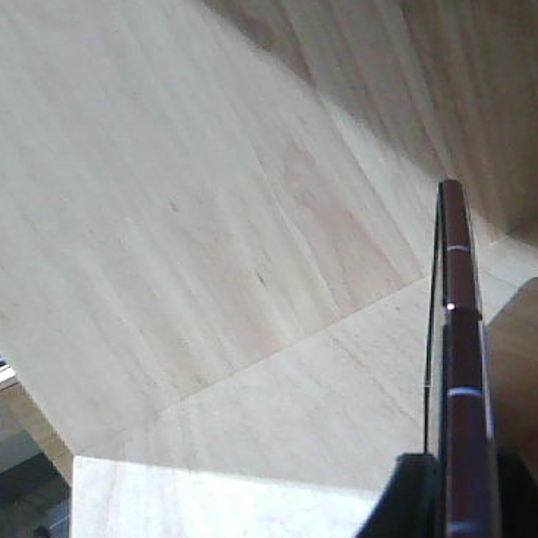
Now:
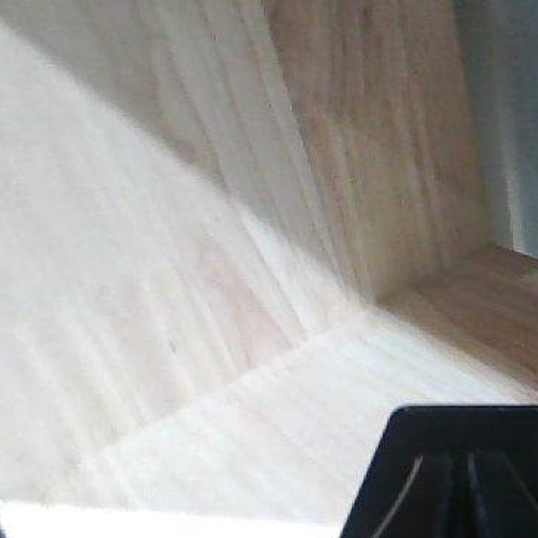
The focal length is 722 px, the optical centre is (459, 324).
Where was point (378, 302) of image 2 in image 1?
[511, 230]
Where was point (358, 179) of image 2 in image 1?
[479, 70]
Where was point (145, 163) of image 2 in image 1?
[210, 49]
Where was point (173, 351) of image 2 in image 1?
[262, 284]
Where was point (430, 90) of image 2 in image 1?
out of view
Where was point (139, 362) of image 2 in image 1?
[223, 297]
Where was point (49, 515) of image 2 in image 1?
[117, 469]
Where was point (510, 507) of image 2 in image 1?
on the gripper
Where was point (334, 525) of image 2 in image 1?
hidden
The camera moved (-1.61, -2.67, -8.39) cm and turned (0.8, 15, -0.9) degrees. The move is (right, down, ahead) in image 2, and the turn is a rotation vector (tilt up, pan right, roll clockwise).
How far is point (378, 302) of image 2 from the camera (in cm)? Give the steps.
Same point in image 1: (511, 230)
Lens distortion: small
Corrected for the turn = (511, 230) rotated by (-0.8, -15, 0.9) degrees = (322, 238)
Disparity in y = 238 - 302 = -64 px
Pixels from centre = 238 - 324 = -86 px
Depth = (focal length × move down - pixels from centre × move ahead) / disparity = (722 × (-2.67) - (-86) × (-8.39)) / (-64) = (-1927.74 - 721.54) / (-64) = -2649.28 / (-64) = 41.4 cm
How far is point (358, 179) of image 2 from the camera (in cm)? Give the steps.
Same point in image 1: (479, 70)
Lens distortion: small
Corrected for the turn = (479, 70) rotated by (-0.8, -15, 0.9) degrees = (291, 74)
Disparity in y = 74 - 179 = -105 px
Pixels from centre = 74 - 324 = -250 px
Depth = (focal length × move down - pixels from centre × move ahead) / disparity = (722 × (-2.67) - (-250) × (-8.39)) / (-105) = (-1927.74 - 2097.5) / (-105) = -4025.24 / (-105) = 38.3 cm
